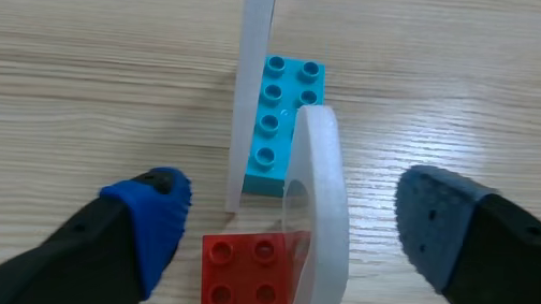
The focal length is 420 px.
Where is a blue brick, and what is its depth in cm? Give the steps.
Position in the image: (293, 82)
Endpoints: (274, 196), (298, 59)
Size in pixels = sqrt((298 - 274)^2 + (196 - 59)^2) = 139 px
True size: about 6.4 cm
Distance = focal length * true size / size in pixels = 420 * 6.4 / 139 = 19.3 cm
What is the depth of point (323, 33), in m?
0.234
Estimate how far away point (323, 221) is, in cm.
9.2
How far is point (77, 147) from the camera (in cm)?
19.6
